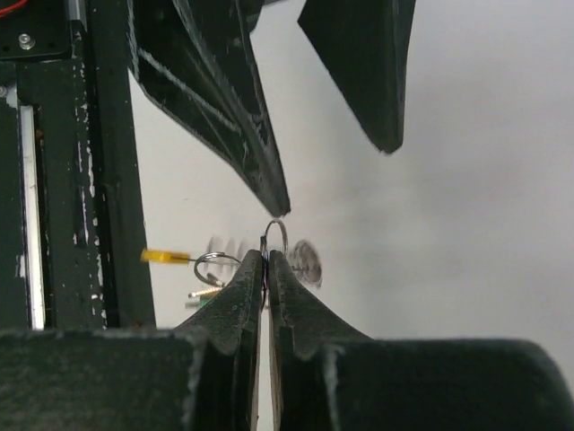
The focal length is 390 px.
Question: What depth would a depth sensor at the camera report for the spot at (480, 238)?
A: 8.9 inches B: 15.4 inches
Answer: B

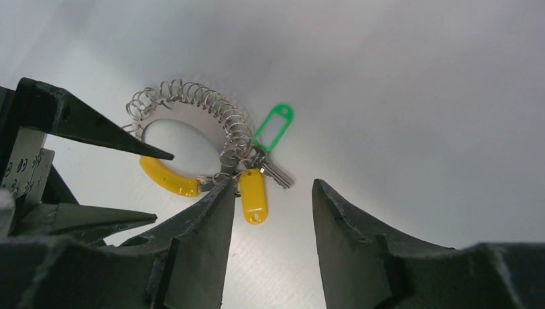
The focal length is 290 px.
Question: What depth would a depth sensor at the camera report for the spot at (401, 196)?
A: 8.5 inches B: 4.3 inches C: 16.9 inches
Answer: A

